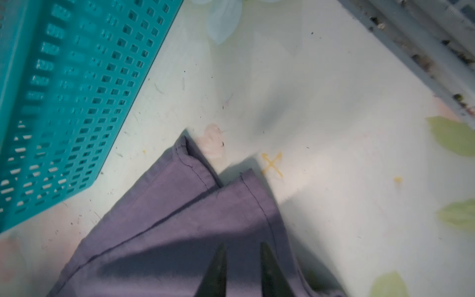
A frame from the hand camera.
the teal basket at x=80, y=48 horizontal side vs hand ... left
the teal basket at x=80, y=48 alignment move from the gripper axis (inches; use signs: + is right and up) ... (-4.9, 3.8)
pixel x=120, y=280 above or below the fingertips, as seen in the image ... below
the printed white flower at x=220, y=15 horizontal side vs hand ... left
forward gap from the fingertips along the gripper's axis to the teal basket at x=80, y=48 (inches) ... 3.3
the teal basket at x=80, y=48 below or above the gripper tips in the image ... above
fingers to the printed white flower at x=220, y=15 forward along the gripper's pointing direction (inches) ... 5.4
